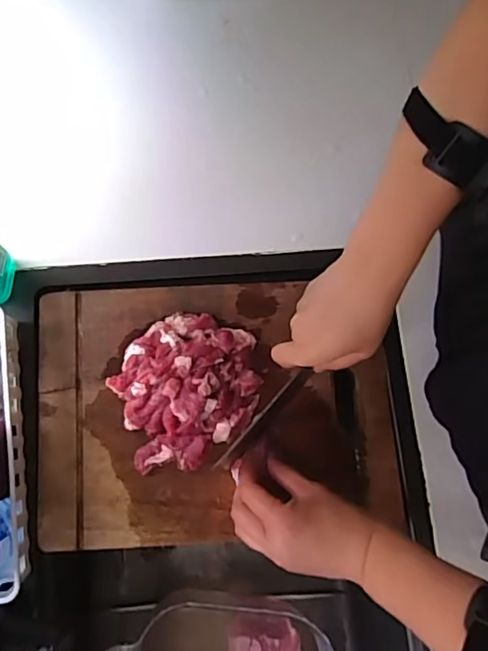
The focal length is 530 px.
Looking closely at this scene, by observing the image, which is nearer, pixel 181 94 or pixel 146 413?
pixel 146 413

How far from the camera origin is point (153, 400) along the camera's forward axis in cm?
52.7

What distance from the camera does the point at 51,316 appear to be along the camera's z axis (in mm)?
548

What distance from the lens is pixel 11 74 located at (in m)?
0.682

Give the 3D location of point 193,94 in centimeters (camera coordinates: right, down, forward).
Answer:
(-6.4, -28.4, 63.7)

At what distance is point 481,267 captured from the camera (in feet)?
1.513

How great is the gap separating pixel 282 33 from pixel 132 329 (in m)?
0.404

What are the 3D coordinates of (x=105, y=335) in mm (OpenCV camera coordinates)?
(-151, 11, 558)

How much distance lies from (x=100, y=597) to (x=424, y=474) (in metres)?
0.484

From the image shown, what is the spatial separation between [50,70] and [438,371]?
2.012 feet

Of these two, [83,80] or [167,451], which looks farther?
[83,80]

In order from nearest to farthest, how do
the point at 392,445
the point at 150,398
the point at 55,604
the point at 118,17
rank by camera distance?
1. the point at 150,398
2. the point at 392,445
3. the point at 118,17
4. the point at 55,604

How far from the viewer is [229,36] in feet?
2.062

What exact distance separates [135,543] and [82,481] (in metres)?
0.079

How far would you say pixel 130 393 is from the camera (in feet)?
1.746

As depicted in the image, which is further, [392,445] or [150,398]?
[392,445]

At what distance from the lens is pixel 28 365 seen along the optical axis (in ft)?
1.769

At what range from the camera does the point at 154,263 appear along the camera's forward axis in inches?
22.79

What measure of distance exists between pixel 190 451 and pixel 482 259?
12.33 inches

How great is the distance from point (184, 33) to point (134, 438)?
483 millimetres

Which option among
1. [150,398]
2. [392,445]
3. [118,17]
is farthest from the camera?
[118,17]

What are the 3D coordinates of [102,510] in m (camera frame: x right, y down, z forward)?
(-0.144, 0.184, 0.530)

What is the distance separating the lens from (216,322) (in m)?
0.566
